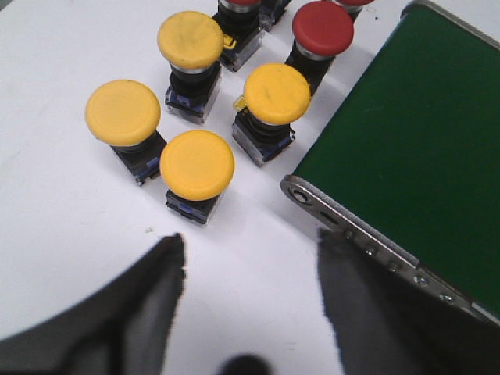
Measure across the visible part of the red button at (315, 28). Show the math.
True span ≈ 3.8 cm
Opposite edges: (292, 28), (353, 28)
Span in pixels = 353 - 292 = 61 px
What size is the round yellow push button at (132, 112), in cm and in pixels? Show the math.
True span ≈ 3.8 cm
Opposite edges: (85, 112), (159, 112)
Span in pixels = 159 - 85 = 74 px
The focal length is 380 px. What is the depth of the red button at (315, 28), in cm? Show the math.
Depth = focal length · true span / span in pixels = 380 · 3.8 / 61 = 23.7 cm
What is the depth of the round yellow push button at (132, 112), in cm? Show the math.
Depth = focal length · true span / span in pixels = 380 · 3.8 / 74 = 19.5 cm
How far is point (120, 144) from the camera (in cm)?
20.1
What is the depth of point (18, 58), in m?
0.287
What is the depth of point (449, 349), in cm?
6.5
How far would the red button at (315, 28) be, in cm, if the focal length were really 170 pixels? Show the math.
Depth = focal length · true span / span in pixels = 170 · 3.8 / 61 = 10.6 cm
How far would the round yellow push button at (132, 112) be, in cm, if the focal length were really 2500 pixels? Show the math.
Depth = focal length · true span / span in pixels = 2500 · 3.8 / 74 = 128.4 cm
